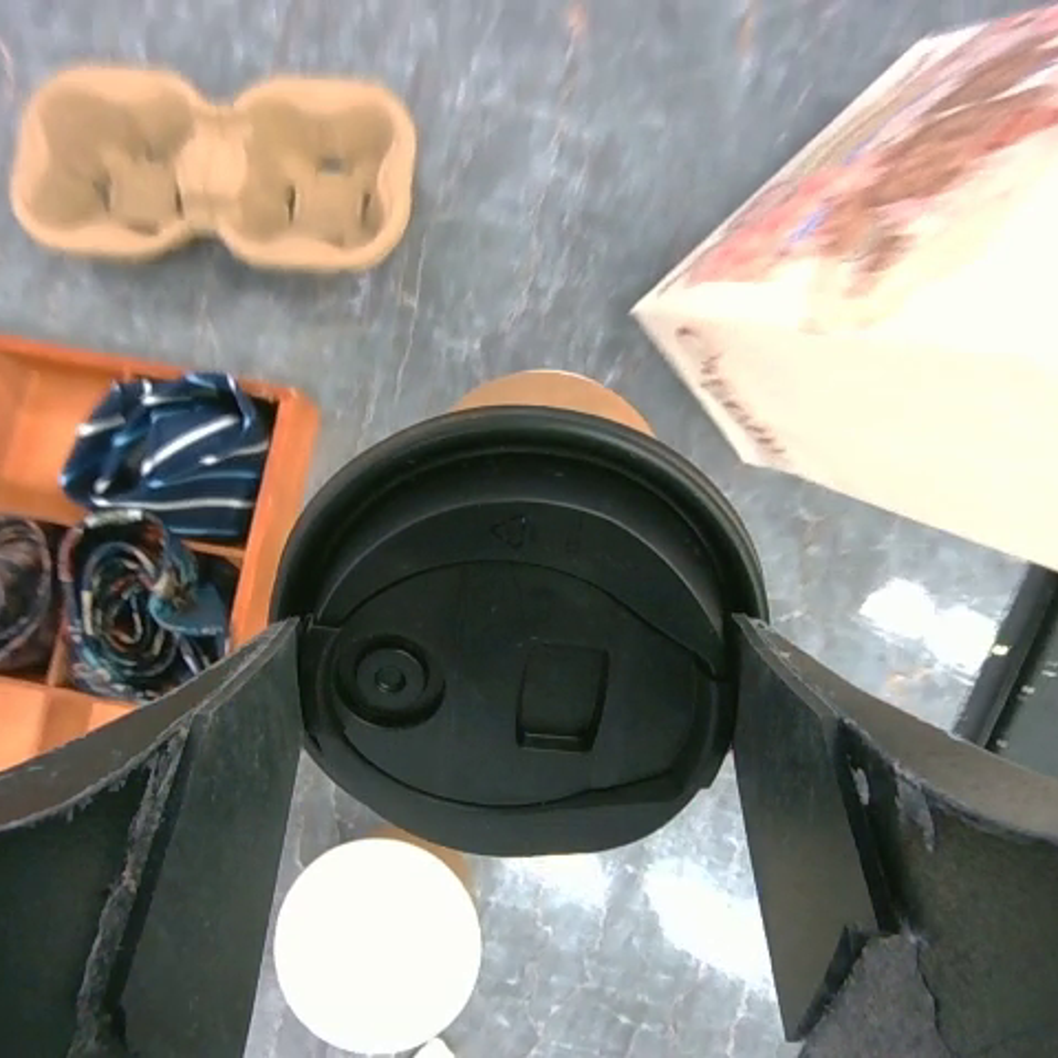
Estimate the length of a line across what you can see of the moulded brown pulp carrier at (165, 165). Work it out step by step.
Physical size ~ 21.4 cm
Edge pixels: (17, 158), (411, 179)
Size in pixels = sqrt((411 - 17)**2 + (179 - 158)**2) = 395 px
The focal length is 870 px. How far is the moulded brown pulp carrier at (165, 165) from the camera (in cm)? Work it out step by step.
Distance = focal length * physical size / size in pixels = 870 * 21.4 / 395 = 47.1 cm
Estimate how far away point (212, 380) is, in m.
0.426
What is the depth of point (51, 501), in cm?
48.2
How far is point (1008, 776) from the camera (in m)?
0.083
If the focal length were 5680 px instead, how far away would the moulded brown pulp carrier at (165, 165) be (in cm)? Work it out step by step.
Distance = focal length * physical size / size in pixels = 5680 * 21.4 / 395 = 307.7 cm
